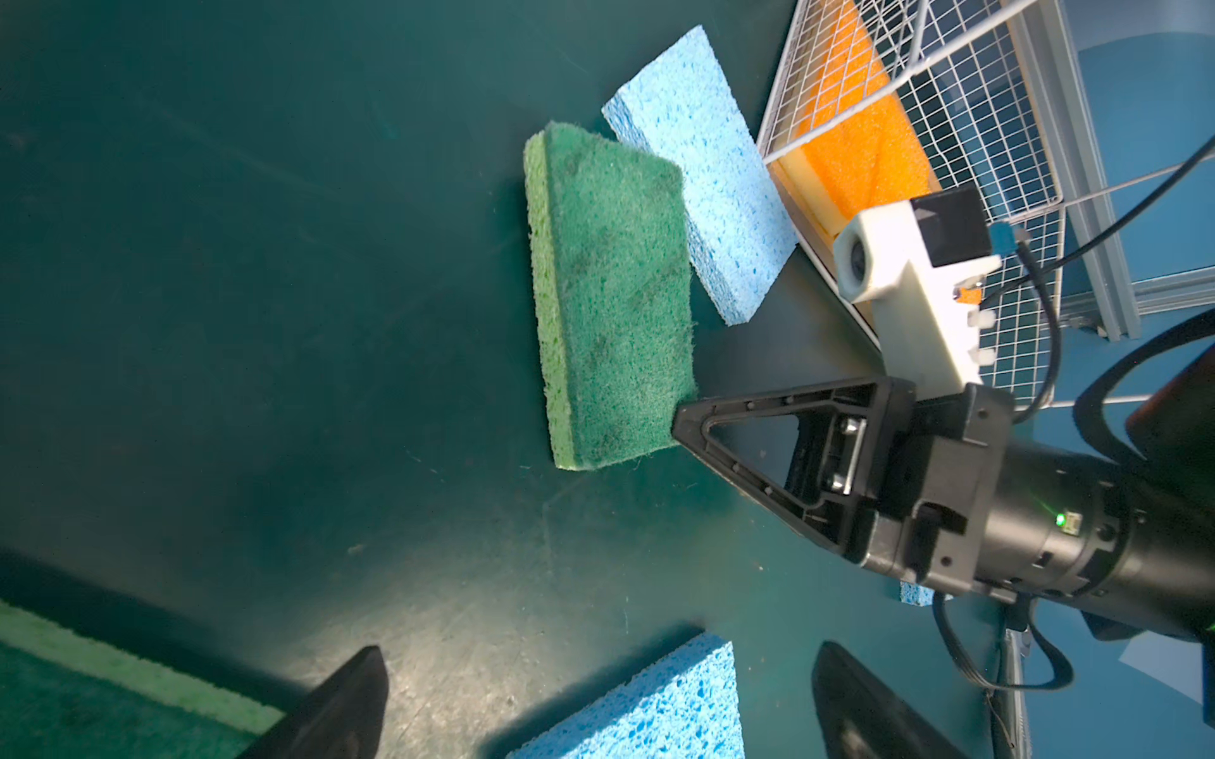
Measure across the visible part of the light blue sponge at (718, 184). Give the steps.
Actual size ≈ 11.6 cm
Edge pixels: (648, 64), (774, 280)
Apparent size = √((774 − 648)² + (280 − 64)²) = 250 px
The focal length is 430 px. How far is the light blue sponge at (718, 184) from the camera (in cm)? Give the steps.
Distance from the camera = focal length × actual size ÷ apparent size = 430 × 11.6 ÷ 250 = 20.0 cm
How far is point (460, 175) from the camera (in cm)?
15.2
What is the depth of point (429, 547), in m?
0.14
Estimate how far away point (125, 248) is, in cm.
10.5
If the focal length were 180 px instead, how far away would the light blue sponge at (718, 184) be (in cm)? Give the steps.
Distance from the camera = focal length × actual size ÷ apparent size = 180 × 11.6 ÷ 250 = 8.4 cm
